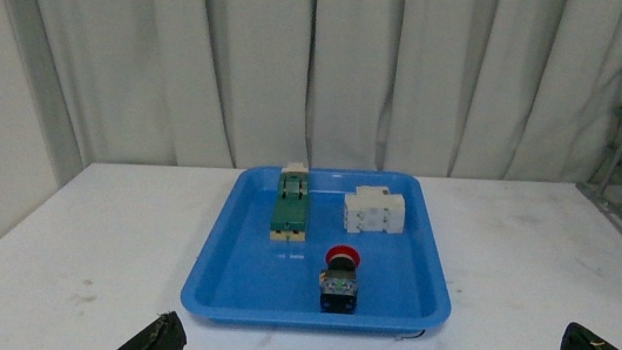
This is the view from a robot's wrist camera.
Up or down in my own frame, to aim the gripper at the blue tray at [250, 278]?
Down.
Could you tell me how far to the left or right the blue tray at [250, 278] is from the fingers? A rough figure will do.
Left by 89 mm.
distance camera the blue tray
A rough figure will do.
530 mm.
